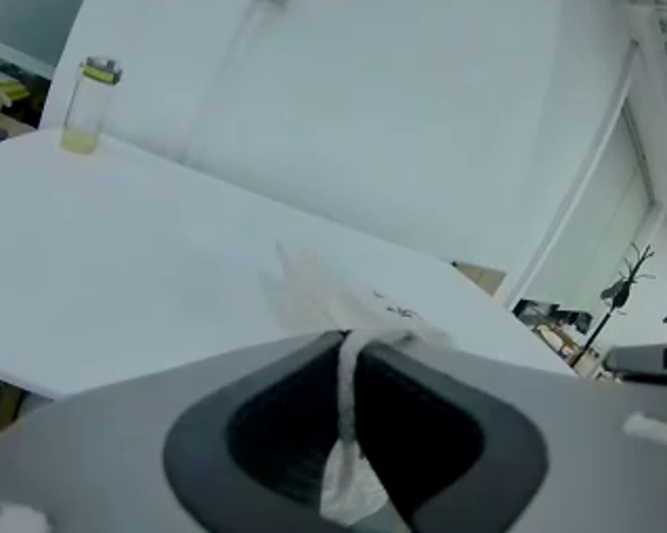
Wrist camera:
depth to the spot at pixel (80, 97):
414 millimeters.
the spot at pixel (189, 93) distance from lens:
625 millimeters.
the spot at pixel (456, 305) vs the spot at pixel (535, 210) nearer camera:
The spot at pixel (456, 305).
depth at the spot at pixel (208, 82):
627 millimeters.
